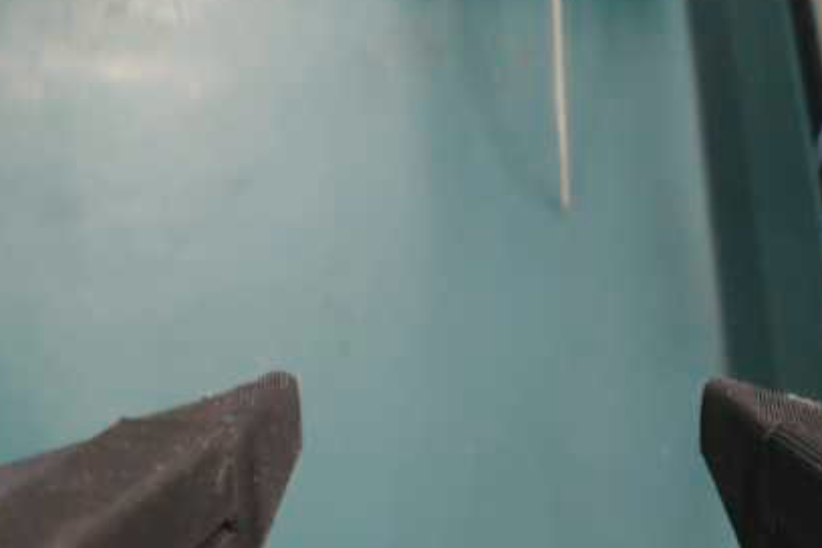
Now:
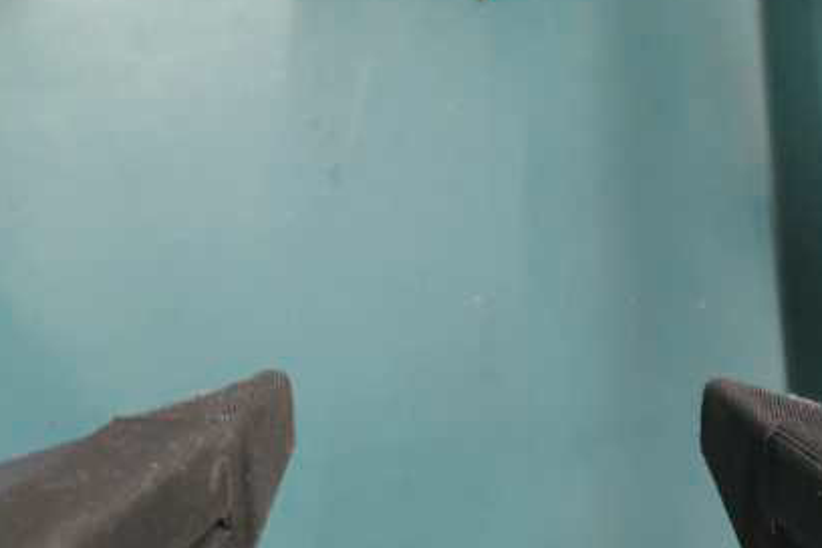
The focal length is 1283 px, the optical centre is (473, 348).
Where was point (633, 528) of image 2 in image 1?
out of view
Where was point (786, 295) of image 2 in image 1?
hidden
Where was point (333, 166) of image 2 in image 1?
[345, 343]
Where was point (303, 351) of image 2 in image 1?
[321, 502]
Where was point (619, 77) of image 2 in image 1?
[589, 263]
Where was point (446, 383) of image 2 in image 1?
[446, 527]
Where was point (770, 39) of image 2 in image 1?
[717, 228]
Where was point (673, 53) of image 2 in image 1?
[635, 242]
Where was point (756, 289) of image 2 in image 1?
hidden
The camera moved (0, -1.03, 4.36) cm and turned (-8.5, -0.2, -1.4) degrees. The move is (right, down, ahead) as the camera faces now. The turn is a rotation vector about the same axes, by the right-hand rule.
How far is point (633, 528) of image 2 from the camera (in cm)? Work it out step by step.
Match in image 1: out of view, so can't triangulate
Depth by eye ≈ 25.8 cm
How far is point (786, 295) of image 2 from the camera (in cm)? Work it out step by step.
Match in image 1: hidden, so can't triangulate
Depth by eye ≈ 28.4 cm
